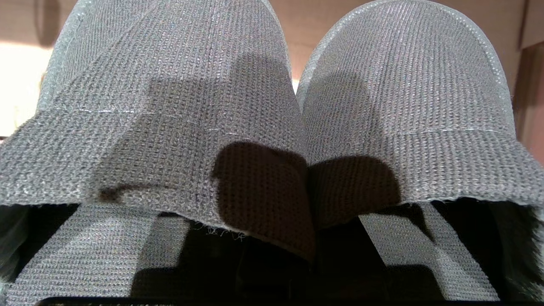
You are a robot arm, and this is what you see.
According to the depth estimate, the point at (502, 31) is 0.550 meters from the camera.
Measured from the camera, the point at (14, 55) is 0.515 meters away.
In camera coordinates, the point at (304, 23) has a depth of 0.535 meters.
